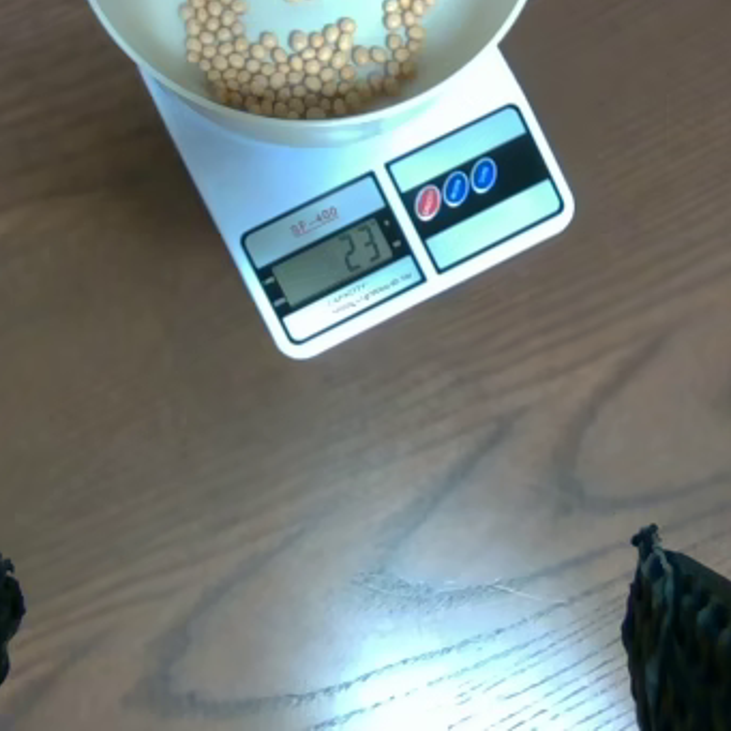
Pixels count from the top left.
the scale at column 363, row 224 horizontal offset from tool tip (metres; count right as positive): 0.015
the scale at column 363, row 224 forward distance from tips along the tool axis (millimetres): 234
